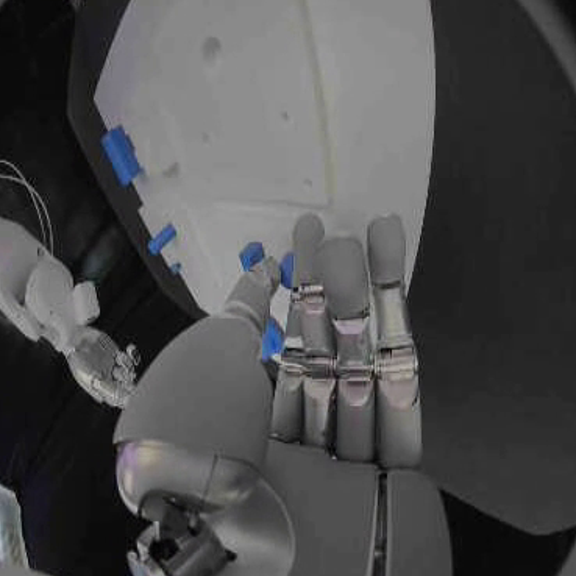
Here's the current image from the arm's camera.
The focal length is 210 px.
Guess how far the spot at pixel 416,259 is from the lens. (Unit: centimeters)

10.8 centimeters

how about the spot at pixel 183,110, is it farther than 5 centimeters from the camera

Yes

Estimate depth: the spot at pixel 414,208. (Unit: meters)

0.092 meters

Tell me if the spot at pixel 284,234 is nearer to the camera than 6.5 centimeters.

No

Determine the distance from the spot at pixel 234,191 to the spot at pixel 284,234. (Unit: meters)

0.045 meters

